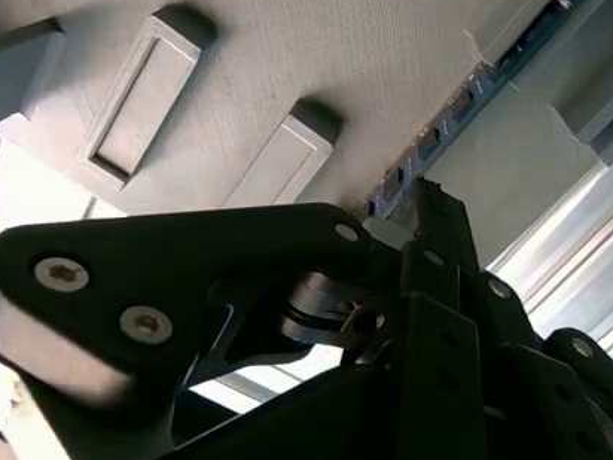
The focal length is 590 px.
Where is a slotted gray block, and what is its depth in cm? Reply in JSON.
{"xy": [174, 37], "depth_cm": 16.8}
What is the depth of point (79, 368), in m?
0.07
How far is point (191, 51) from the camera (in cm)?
17.0
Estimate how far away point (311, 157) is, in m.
0.19
